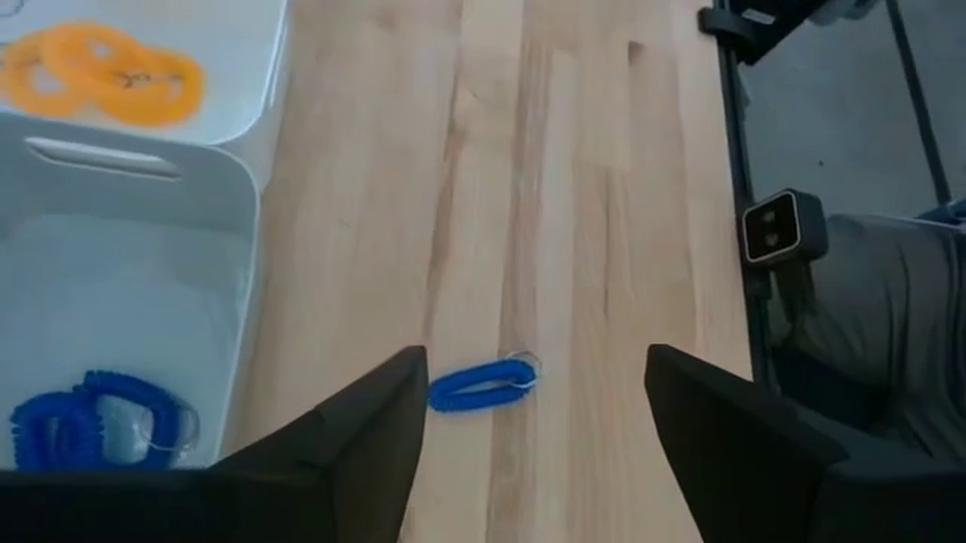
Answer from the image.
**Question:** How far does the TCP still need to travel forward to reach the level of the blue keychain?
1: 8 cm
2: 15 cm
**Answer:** 2

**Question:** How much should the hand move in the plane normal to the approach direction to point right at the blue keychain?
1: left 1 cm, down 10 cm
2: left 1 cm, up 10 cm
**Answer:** 1

